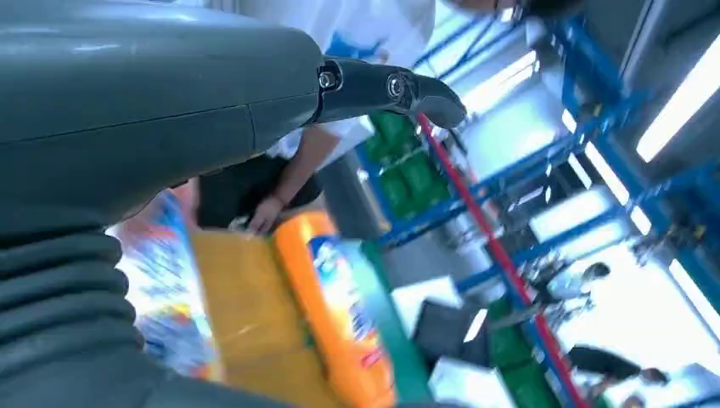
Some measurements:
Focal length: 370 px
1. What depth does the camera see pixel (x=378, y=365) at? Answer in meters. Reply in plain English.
It's 0.420 meters away.
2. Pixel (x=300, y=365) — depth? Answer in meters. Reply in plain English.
Roughly 0.420 meters.
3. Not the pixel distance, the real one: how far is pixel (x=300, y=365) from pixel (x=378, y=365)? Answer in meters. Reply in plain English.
Estimated: 0.089 meters.
